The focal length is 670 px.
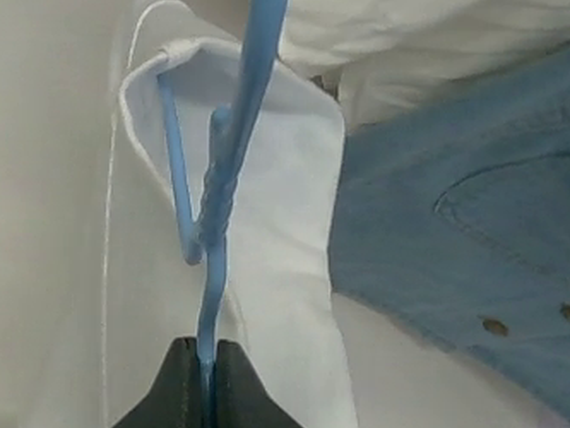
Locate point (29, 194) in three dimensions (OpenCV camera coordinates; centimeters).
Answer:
(-17.0, -1.3, 43.6)

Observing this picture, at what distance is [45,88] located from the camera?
1.476 ft

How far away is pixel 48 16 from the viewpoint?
457 mm

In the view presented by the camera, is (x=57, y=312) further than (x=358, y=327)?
No

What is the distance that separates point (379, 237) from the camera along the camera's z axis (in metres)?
0.437

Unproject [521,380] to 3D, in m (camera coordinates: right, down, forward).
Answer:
(0.223, 0.159, 0.647)

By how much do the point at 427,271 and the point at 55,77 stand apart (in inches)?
11.60

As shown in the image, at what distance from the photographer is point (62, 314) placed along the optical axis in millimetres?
440

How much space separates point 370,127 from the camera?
14.64 inches

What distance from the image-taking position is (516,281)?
476 millimetres

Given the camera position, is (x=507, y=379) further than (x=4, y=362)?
Yes

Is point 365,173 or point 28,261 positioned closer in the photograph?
point 365,173

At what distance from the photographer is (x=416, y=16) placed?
0.303m

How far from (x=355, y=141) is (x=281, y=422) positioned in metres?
0.294

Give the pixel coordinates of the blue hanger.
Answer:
(255,40)

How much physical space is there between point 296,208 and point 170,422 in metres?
0.159

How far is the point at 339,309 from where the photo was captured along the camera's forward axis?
589 mm

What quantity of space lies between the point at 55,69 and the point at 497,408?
54.1cm
